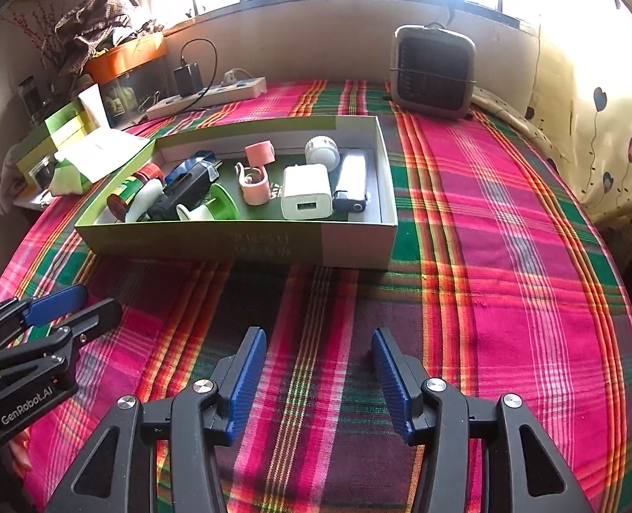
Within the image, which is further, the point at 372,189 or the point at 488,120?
the point at 488,120

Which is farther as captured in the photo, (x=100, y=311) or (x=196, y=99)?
(x=196, y=99)

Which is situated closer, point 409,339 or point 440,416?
point 440,416

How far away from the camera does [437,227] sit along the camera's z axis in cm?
17.2

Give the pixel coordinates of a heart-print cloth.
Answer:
[602,147]

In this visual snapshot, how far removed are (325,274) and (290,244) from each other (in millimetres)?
27

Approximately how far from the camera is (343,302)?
0.141 metres

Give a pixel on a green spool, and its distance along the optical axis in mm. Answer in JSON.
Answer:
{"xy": [217, 202], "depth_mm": 163}

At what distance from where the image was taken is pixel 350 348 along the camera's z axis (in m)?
0.124

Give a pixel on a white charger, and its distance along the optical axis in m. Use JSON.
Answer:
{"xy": [306, 193], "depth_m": 0.167}

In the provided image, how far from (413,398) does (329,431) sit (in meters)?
0.050

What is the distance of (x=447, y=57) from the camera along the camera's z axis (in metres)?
0.247

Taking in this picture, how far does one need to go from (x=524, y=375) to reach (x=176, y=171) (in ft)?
0.996

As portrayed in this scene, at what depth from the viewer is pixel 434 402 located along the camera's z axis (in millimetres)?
68

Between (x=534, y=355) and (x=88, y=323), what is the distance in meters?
0.249

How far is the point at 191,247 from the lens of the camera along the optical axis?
0.508 ft

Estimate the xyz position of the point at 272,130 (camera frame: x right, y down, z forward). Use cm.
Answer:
(-4.2, -12.1, 23.7)

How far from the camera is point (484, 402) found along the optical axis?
66 mm

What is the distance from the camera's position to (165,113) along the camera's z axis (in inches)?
16.98

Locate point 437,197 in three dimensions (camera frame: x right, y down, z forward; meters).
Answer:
(0.095, -0.047, 0.194)

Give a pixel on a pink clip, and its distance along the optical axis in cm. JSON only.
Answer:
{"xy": [254, 184], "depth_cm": 18.5}
